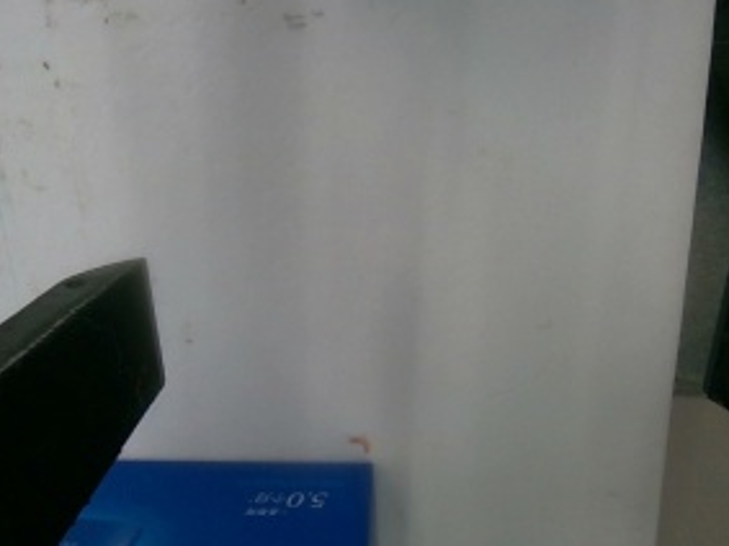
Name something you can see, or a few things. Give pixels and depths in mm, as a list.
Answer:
- blue carton (217, 518): 233 mm

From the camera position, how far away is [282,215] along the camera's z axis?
23.7 cm

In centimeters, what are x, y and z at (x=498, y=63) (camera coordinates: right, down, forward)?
(5.3, -8.2, 21.6)

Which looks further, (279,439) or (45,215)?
(279,439)

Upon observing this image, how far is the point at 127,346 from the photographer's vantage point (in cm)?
8.7

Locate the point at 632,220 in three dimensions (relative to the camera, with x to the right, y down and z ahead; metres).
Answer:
(0.113, -0.022, 0.231)

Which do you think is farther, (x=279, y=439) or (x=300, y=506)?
(x=279, y=439)

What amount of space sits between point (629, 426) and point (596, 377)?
0.031 m

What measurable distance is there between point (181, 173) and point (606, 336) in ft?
0.648

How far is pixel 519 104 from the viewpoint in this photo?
0.721 feet

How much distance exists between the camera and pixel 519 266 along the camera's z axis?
0.239 m

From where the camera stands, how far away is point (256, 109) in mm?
225

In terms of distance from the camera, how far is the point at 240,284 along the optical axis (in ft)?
0.808

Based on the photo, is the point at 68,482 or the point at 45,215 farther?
the point at 45,215

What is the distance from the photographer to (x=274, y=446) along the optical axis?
0.268m

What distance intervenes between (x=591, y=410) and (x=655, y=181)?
0.107 meters

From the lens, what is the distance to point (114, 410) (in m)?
0.083

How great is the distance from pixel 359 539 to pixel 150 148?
0.589 feet
